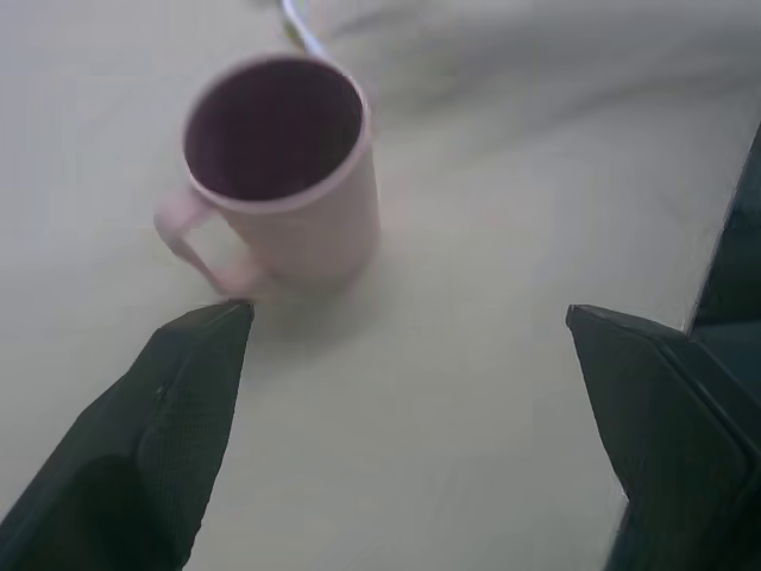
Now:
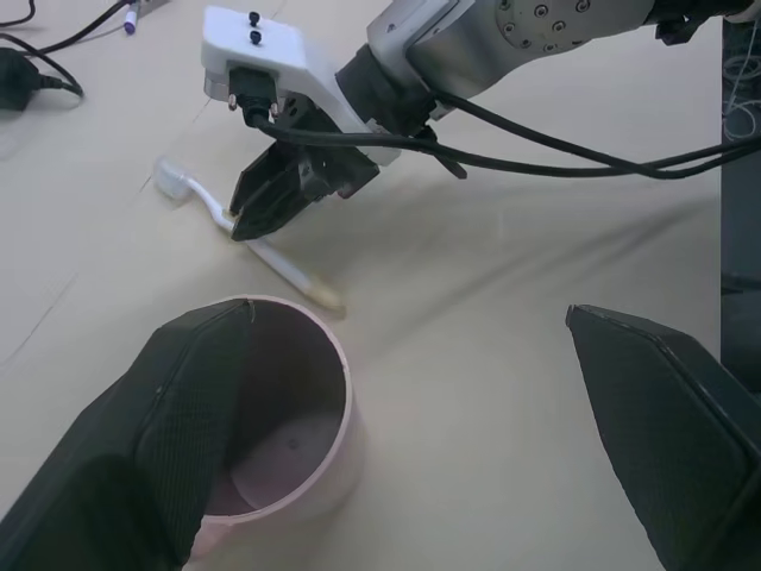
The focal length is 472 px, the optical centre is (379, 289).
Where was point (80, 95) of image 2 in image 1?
out of view
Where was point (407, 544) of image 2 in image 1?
[416, 323]
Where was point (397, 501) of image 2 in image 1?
[413, 290]
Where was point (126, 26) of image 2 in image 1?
out of view
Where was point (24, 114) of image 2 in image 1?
out of view
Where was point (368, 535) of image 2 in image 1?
[383, 313]
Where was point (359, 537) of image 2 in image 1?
[375, 313]
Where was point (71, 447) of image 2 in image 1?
on the gripper
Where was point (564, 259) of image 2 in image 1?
[612, 103]
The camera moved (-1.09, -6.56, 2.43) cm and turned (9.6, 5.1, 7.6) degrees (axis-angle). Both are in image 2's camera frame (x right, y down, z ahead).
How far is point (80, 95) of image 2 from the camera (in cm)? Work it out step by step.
Match in image 1: out of view, so can't triangulate
Depth ~ 42.8 cm
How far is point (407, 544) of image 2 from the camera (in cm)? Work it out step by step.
Match in image 1: (416, 323)
Lens distortion: small
Without the rotation = (416, 323) rotated by (-9.6, -5.1, -7.6) degrees = (384, 401)
Parallax in y = 401 - 544 = -143 px
Pixels from centre = 401 - 289 = 112 px
Depth = (focal length * move down - pixels from centre * move ahead) / parallax = (472 * (-6.56) - 112 * 2.43) / (-143) = (-3096.32 - 272.16) / (-143) = -3368.48 / (-143) = 23.6 cm
